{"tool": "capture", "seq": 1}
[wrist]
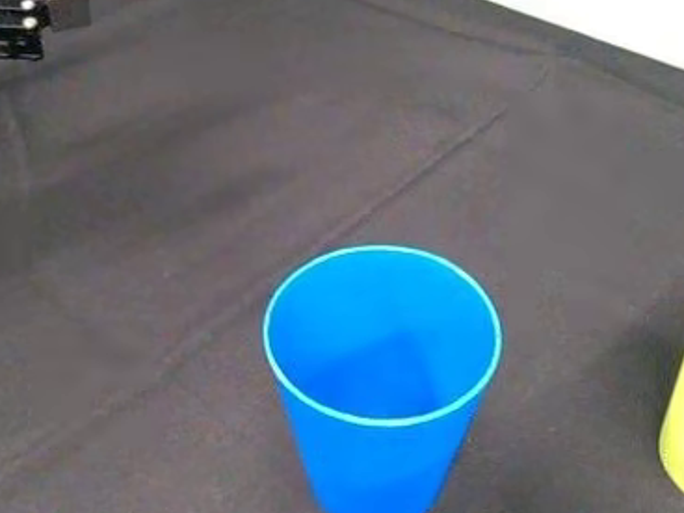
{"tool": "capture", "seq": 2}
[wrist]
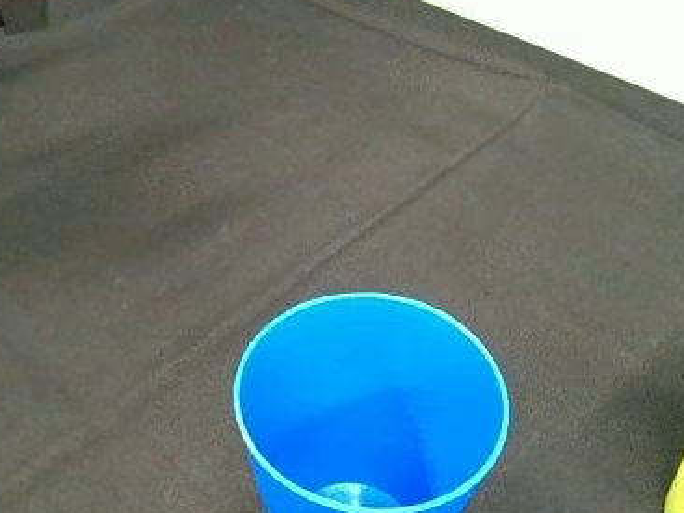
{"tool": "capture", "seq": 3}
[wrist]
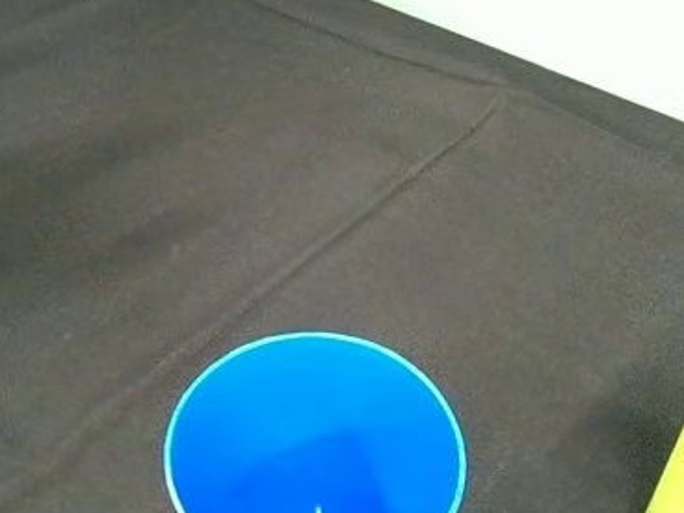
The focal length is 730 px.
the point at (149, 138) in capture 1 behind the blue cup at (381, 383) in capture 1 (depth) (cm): 15.0
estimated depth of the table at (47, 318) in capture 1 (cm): 31.2
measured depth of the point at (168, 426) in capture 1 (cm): 27.2
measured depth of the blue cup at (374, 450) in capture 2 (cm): 23.0
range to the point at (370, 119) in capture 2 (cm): 40.4
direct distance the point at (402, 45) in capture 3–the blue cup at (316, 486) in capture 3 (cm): 31.0
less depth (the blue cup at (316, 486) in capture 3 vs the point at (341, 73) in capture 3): blue cup at (316, 486) in capture 3
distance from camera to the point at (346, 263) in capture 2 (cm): 32.3
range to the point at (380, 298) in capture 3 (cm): 30.1
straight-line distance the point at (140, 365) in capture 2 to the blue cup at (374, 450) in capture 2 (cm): 10.1
